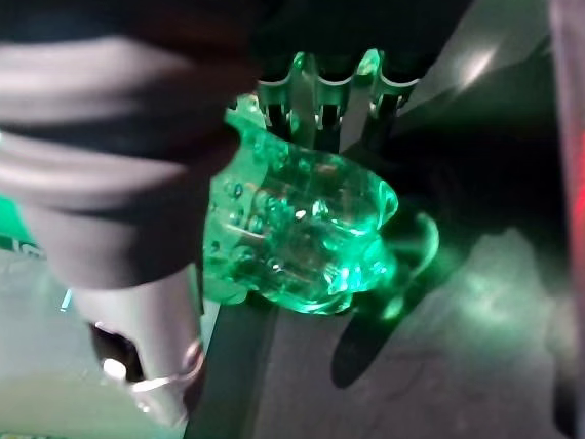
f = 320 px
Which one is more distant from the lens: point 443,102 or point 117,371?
point 443,102
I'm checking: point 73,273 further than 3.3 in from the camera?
No.
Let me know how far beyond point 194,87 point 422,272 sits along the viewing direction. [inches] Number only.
3.1
